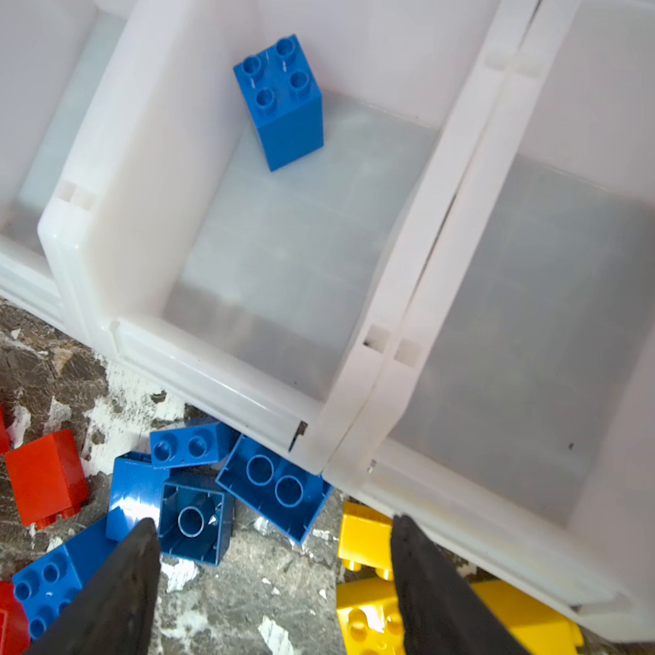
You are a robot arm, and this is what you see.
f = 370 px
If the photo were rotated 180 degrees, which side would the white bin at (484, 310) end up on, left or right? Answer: Left.
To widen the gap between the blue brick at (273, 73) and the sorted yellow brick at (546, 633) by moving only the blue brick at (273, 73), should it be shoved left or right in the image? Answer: Left.
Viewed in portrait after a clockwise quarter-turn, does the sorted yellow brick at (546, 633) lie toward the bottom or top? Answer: Bottom.
